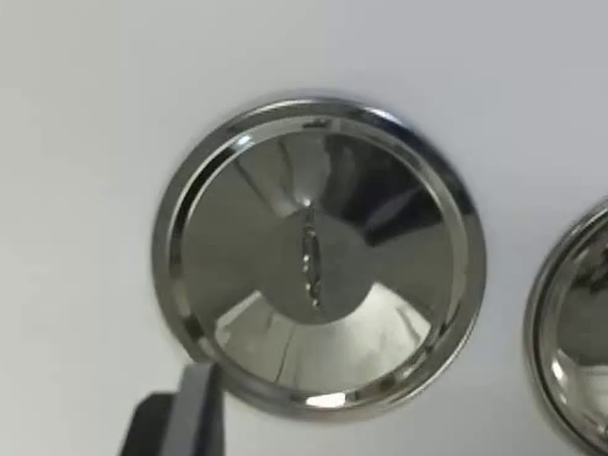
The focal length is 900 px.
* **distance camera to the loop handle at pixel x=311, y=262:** 27.8 cm.
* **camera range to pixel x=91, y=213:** 28.5 cm.
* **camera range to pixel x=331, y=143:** 27.0 cm.
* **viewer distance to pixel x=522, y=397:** 28.0 cm.
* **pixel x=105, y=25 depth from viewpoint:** 27.2 cm.
